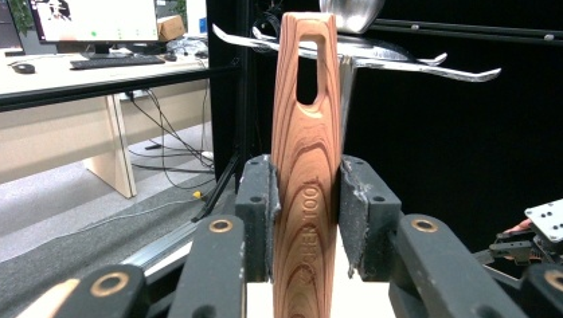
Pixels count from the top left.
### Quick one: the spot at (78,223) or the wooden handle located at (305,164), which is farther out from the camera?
spot at (78,223)

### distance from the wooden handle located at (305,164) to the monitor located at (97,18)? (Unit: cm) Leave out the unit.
203.9

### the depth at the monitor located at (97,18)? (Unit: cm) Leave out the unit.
164.3

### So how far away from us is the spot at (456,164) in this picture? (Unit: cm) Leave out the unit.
114.1

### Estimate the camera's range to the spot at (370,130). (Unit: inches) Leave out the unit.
51.1

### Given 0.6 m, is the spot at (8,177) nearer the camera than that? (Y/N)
N

